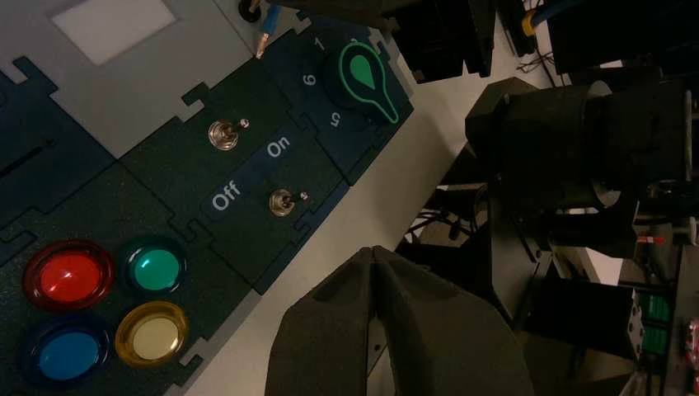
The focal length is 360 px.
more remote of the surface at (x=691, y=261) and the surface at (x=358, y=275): surface at (x=691, y=261)
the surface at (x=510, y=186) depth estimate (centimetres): 35.9
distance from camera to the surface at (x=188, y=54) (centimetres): 19.4
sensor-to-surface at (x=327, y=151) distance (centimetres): 25.1
